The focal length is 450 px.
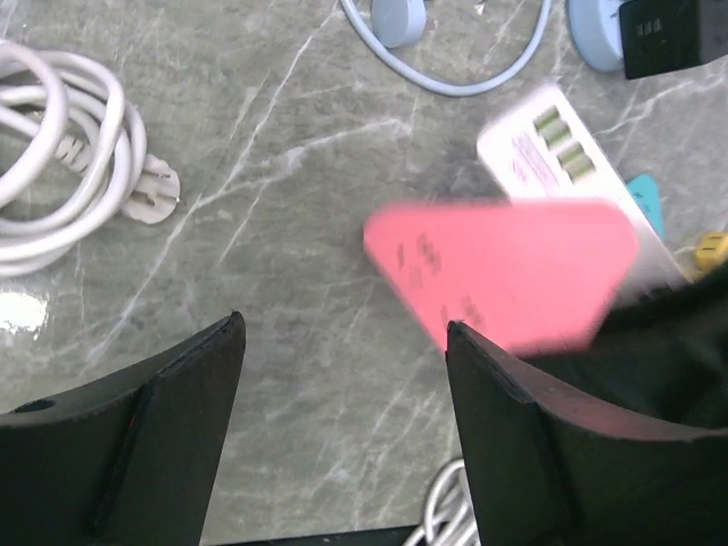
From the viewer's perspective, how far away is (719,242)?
1.696 feet

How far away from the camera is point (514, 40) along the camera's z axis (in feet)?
1.143

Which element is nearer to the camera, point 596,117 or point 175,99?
point 175,99

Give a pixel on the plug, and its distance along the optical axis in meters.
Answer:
(152, 191), 0.224 meters

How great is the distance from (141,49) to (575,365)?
0.275 m

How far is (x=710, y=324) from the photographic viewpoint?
0.192m

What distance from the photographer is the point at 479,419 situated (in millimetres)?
109

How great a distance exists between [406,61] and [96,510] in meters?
0.309

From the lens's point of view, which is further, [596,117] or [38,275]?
[596,117]

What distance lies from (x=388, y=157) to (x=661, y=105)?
33.5 centimetres

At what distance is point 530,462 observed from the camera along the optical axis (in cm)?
7.6

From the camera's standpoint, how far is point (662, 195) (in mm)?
479

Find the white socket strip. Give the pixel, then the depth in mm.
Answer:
[552,142], 223 mm

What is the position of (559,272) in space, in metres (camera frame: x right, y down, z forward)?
(0.097, -0.002, 0.219)

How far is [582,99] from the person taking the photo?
0.396 m

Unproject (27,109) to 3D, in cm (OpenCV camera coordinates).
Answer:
(-16.2, -8.0, 21.3)

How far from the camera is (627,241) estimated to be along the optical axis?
20.6 centimetres

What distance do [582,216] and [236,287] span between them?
198 mm

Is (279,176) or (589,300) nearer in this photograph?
(589,300)
